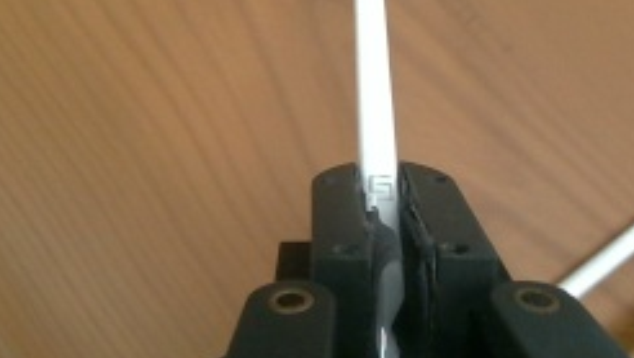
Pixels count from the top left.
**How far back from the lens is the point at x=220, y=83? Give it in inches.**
~6.7 in

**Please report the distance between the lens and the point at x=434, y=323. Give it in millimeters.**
~76 mm

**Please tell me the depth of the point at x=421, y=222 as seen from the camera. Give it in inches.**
~3.3 in

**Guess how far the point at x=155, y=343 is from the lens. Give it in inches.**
~6.2 in

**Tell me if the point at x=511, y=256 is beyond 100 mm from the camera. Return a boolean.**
true

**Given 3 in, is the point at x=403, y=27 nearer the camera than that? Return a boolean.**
false

